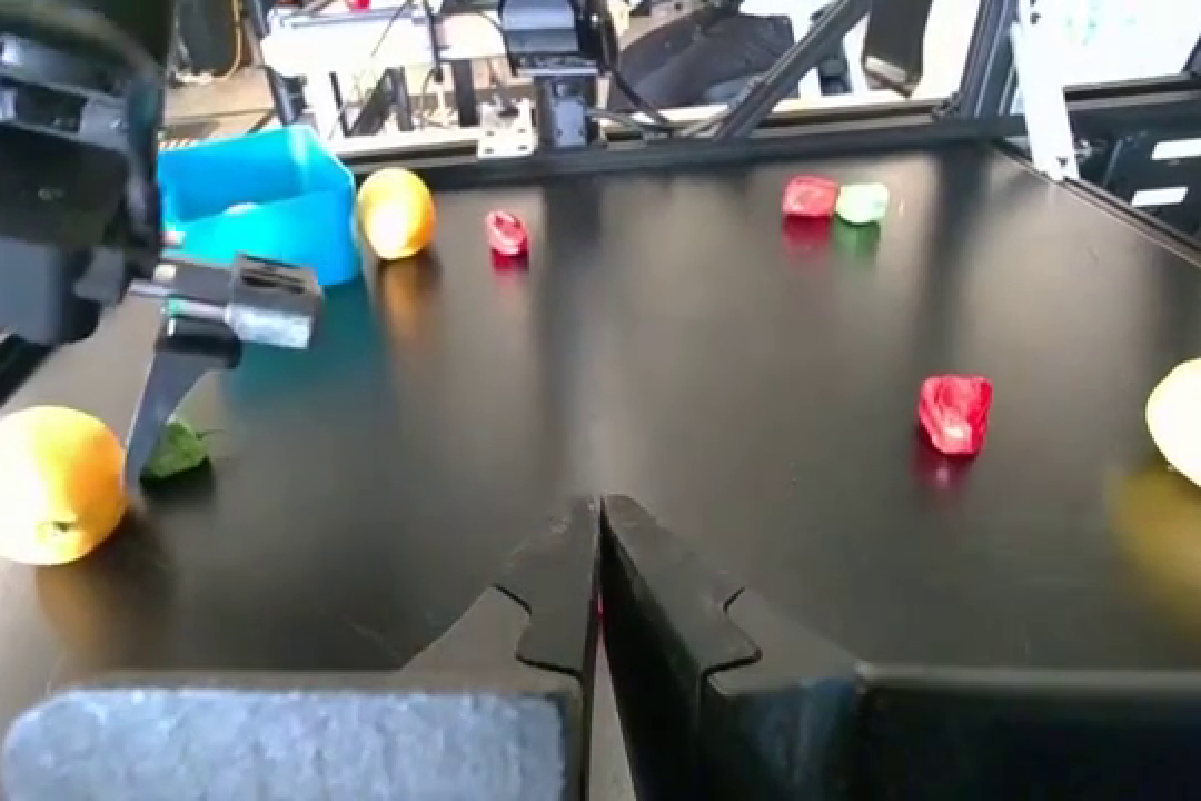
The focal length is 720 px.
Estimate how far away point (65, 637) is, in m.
0.254
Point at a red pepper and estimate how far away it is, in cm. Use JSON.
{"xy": [955, 399], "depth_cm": 29.3}
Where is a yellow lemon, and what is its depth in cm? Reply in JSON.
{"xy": [394, 199], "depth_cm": 48.1}
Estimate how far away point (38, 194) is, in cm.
18.7
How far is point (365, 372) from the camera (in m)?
0.384
